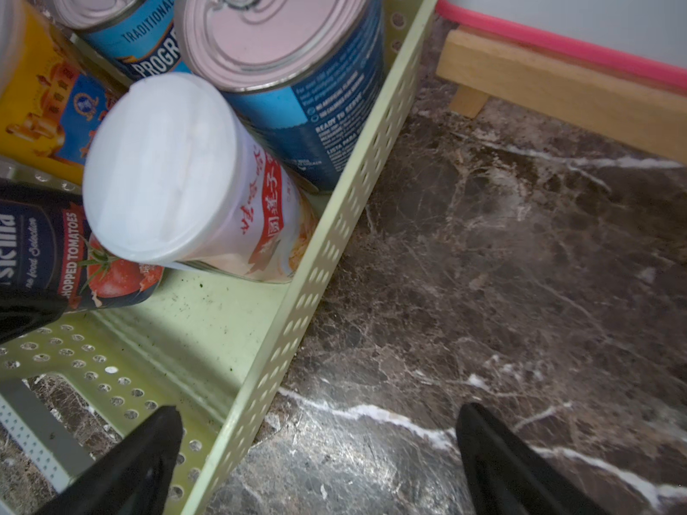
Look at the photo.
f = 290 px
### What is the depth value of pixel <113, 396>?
Depth: 18.6cm.

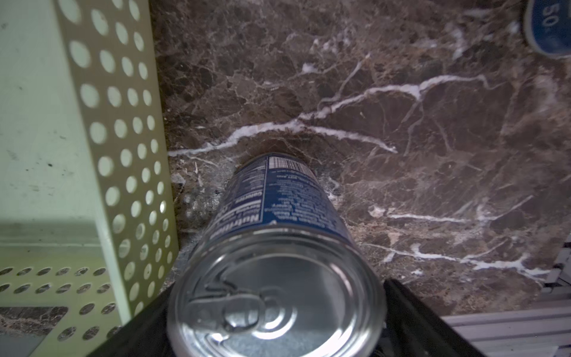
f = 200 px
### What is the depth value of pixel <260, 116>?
Depth: 16.1cm.

